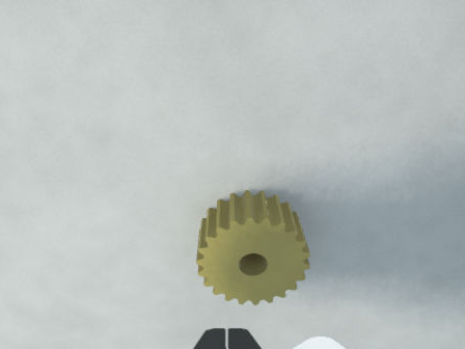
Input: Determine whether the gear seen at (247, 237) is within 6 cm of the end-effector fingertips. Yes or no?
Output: Yes.
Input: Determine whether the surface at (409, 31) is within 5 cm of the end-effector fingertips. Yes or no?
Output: No.
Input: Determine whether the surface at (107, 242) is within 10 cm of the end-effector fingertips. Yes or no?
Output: Yes.
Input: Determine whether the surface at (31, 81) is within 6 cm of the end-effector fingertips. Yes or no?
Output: No.
